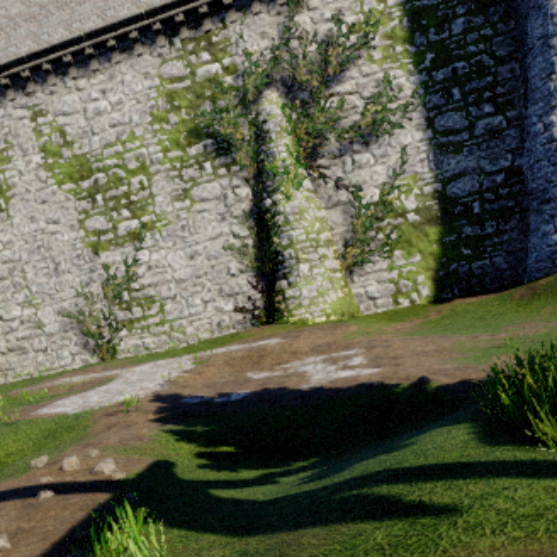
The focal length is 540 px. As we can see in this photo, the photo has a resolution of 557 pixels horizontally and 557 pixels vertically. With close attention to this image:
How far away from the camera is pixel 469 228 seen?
22340 millimetres

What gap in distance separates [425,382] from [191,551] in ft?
24.1

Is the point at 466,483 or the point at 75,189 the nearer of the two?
the point at 466,483

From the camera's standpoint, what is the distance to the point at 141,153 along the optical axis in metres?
23.9

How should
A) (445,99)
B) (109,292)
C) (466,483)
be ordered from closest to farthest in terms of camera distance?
1. (466,483)
2. (445,99)
3. (109,292)

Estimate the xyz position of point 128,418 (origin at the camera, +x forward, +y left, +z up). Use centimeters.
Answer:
(1125, 325, -304)

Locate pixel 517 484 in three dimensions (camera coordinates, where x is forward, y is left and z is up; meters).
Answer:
(2.90, -1.31, -1.14)

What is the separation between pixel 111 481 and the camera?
6.64 m

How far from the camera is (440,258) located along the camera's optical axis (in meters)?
22.5

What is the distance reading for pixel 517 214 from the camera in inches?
871

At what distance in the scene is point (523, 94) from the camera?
22095mm

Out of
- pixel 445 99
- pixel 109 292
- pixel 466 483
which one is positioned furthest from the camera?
pixel 109 292

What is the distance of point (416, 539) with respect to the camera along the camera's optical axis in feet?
8.47

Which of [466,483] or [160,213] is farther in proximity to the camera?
[160,213]

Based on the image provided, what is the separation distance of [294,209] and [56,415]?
12571 millimetres

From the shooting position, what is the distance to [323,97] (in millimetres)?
22969

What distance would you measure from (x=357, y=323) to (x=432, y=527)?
17.2 metres

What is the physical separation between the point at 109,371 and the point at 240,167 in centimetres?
981

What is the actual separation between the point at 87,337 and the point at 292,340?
10979 millimetres

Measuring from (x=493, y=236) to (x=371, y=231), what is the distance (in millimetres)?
4693

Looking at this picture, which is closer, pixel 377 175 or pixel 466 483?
pixel 466 483

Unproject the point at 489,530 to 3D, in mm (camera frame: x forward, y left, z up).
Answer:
(2421, -983, -1176)

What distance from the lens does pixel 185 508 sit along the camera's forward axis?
5.31 metres
